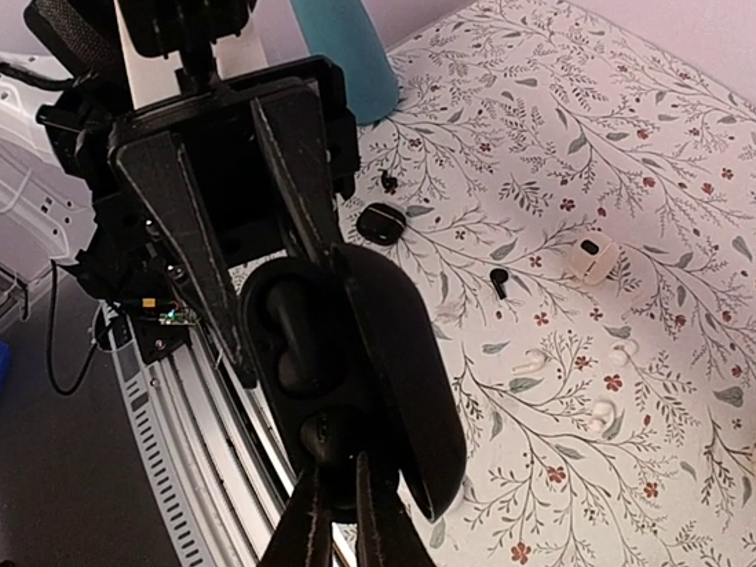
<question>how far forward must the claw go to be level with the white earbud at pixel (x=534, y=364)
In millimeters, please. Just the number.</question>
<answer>242</answer>
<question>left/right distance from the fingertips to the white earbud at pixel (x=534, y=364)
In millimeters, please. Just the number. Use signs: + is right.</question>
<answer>+179</answer>
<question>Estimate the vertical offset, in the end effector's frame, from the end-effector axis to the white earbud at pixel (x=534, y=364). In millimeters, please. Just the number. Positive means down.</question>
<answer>+178</answer>
